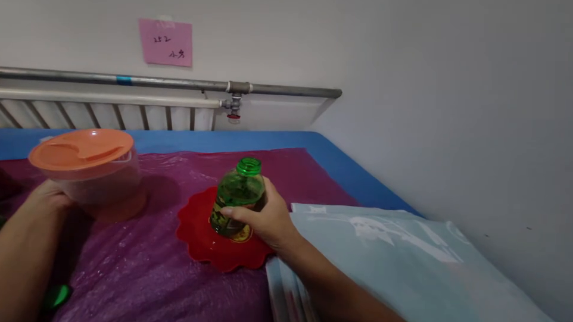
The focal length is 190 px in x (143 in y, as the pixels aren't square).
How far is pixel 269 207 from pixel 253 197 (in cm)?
3.3

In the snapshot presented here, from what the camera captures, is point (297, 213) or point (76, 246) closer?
point (76, 246)

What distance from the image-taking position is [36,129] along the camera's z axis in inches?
17.06

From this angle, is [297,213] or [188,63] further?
[188,63]

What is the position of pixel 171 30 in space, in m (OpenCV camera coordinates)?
(-0.304, -0.487, 0.410)

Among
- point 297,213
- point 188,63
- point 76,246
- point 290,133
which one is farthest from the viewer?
point 290,133

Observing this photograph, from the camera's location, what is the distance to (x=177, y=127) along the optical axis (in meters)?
0.635

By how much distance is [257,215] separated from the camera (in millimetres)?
255

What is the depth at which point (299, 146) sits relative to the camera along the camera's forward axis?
2.431 feet

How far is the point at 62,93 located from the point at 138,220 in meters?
0.551

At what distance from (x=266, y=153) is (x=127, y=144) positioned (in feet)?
1.457

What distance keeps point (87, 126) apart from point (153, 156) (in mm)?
351

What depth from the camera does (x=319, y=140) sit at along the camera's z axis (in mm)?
834

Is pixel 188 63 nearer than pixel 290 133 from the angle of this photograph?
Yes

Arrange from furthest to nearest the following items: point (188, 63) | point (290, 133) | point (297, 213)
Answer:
1. point (290, 133)
2. point (188, 63)
3. point (297, 213)

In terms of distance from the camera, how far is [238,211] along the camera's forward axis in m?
0.247

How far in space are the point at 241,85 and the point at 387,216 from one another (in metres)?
0.576

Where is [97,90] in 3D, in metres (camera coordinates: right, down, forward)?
(-0.544, -0.276, 0.397)

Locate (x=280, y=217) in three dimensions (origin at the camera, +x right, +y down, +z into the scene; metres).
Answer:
(-0.010, 0.102, 0.278)

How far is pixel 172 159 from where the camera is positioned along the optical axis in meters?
0.471

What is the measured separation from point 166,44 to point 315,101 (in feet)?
1.984

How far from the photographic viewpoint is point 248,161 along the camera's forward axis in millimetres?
233

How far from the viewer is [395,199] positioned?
0.591 m
